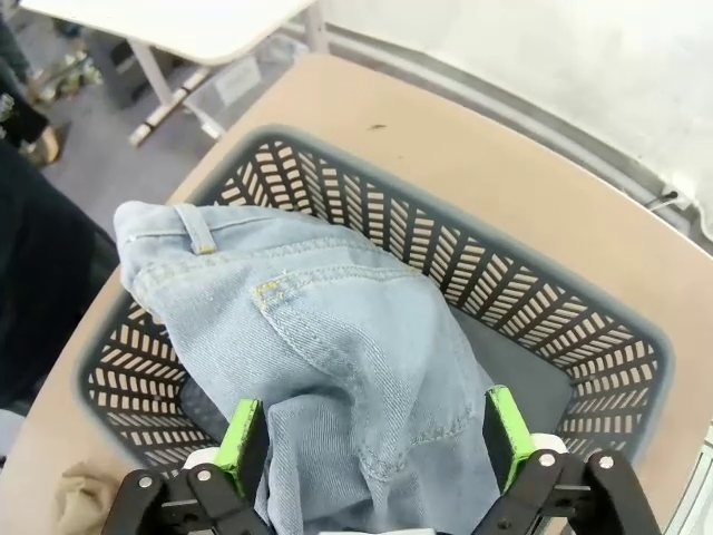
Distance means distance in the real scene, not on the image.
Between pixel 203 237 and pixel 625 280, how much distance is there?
356 millimetres

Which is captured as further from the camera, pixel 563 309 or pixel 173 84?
pixel 173 84

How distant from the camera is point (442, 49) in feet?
4.88

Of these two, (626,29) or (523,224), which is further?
(626,29)

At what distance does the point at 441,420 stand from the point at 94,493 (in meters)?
0.30

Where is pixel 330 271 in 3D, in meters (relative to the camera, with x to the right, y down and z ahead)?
(-0.013, 0.000, 0.193)

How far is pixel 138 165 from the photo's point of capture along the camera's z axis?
153.4cm

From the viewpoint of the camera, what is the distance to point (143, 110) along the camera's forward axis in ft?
5.45

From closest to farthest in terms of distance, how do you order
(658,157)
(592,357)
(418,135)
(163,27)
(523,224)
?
(592,357) → (523,224) → (418,135) → (163,27) → (658,157)

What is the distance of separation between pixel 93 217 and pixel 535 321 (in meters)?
1.75

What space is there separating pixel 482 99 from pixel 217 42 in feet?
4.32

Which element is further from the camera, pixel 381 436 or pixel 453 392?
pixel 453 392

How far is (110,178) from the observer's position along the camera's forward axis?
5.011ft

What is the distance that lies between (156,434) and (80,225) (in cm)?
40.3

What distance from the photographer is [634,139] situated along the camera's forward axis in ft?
3.99

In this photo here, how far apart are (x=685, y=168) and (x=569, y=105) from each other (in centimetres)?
52.4

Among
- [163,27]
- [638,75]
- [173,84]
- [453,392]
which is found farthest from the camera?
[173,84]

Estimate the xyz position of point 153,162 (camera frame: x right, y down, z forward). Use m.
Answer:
(-0.865, -0.461, 1.529)

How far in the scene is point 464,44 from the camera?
1.40 m

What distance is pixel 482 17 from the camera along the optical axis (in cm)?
123.1

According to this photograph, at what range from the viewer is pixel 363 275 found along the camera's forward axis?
0.20 metres

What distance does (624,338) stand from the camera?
8.08 inches

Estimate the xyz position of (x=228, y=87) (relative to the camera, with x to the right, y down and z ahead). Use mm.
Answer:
(-550, -788, 1561)
